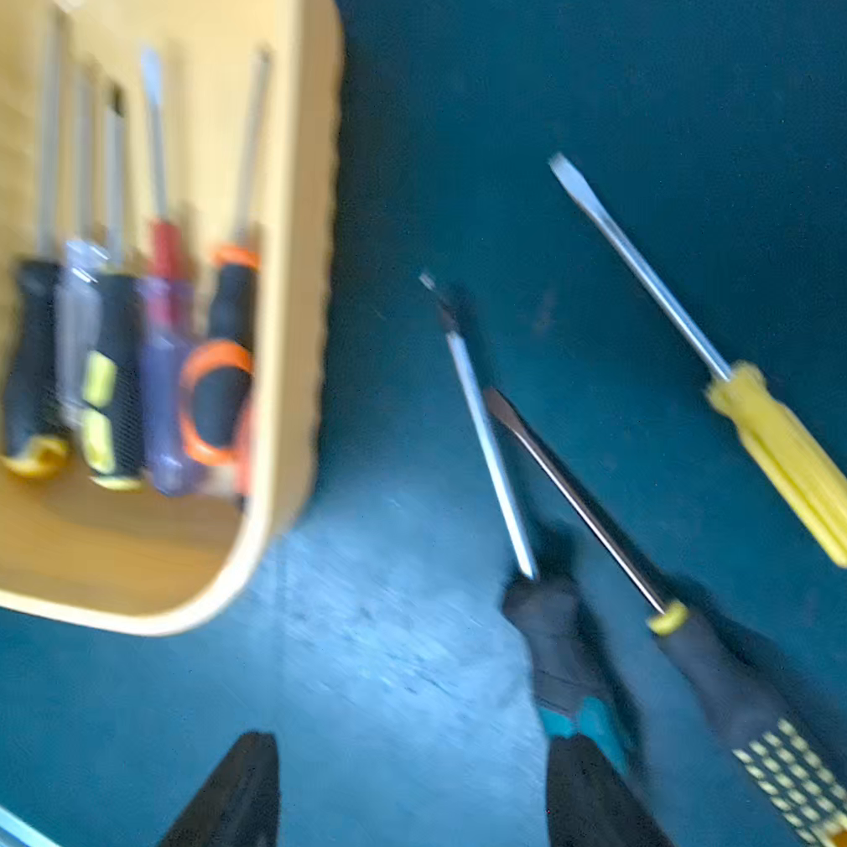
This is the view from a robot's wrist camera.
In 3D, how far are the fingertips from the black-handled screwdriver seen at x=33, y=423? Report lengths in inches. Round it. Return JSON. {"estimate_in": 9}
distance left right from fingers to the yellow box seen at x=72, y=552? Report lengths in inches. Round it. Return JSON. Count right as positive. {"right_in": -5}
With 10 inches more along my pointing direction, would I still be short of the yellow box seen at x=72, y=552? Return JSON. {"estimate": false}
